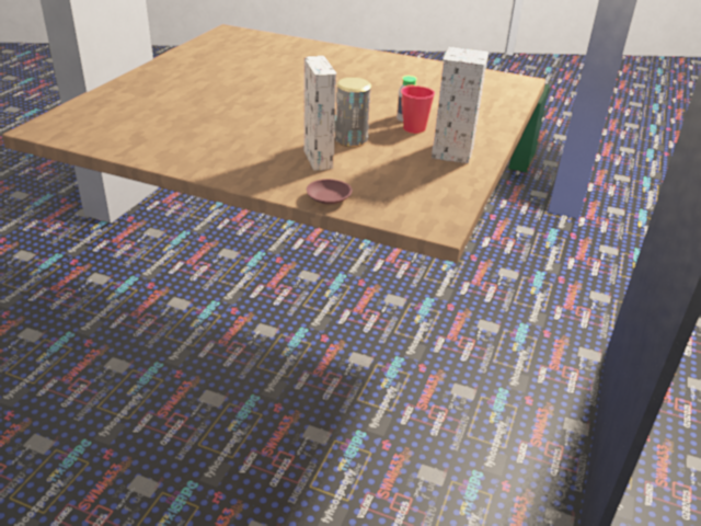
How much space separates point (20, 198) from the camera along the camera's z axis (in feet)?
8.781

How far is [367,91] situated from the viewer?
1341 mm

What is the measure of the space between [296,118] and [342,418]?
79.8 centimetres

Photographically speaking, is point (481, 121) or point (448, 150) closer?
point (448, 150)

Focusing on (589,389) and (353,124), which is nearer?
(353,124)

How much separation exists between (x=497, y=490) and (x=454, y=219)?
2.643 ft

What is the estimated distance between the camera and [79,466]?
168.1 centimetres

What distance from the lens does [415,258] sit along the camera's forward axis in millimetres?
2462

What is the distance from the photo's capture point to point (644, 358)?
50.73 inches

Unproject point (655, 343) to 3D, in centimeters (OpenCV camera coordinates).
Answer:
(52.6, 13.9, 120.9)

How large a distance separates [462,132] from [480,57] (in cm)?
13.8

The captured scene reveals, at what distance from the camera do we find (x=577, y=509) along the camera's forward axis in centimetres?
164.1

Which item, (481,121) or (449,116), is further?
(481,121)

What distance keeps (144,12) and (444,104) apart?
154.9 centimetres

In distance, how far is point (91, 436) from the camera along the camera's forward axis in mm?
1756

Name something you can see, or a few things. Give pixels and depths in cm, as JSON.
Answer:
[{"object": "box", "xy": [458, 104], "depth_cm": 130.0}, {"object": "can", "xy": [352, 112], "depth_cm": 135.1}, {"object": "bowl", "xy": [329, 191], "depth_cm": 124.1}]

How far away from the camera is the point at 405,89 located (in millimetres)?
1454

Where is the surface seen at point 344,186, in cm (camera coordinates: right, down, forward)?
(-1.1, -13.5, 123.9)
